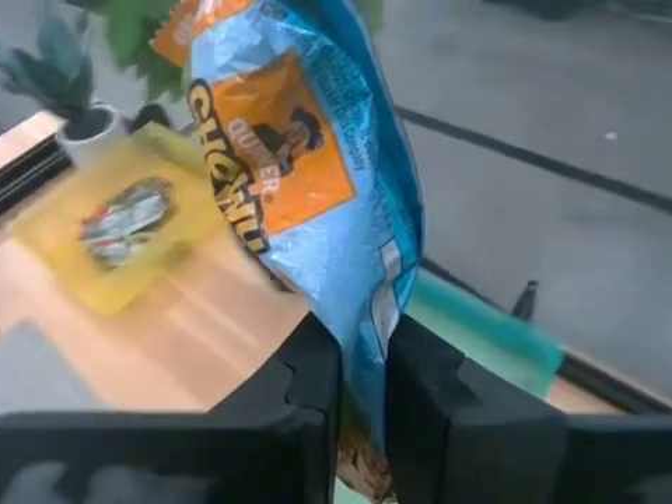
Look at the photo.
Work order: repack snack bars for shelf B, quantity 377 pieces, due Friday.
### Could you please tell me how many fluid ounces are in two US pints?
32 US fluid ounces

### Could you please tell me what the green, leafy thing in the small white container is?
A potted plant

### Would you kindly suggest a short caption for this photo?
Gripper holding a blue snack wrapper

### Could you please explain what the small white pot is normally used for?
It is normally used for holding a plant.

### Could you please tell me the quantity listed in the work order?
The quantity listed is 377 pieces.

### Camera distance of the orange panel at (x=304, y=154)?
0.089 metres.

